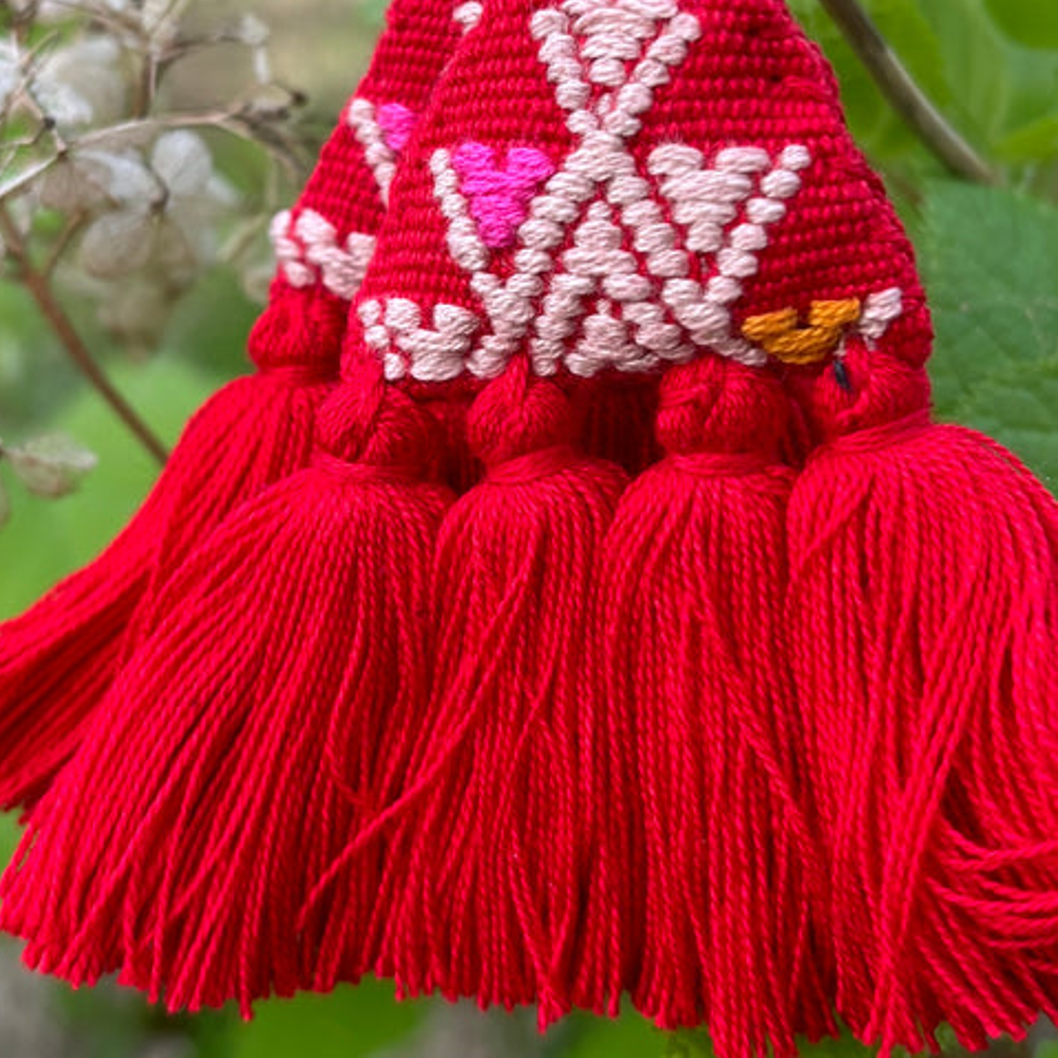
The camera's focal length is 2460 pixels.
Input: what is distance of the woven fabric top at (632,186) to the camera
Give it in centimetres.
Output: 13.1 centimetres, roughly.
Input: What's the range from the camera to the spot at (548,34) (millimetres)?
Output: Close to 132 millimetres.
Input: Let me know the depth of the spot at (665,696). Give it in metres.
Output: The depth is 0.127 metres.
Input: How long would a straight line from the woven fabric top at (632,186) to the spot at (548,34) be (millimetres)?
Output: Straight line: 9 millimetres.
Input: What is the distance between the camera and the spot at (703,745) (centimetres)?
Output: Approximately 12.6 centimetres.
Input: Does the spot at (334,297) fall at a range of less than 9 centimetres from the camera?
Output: no
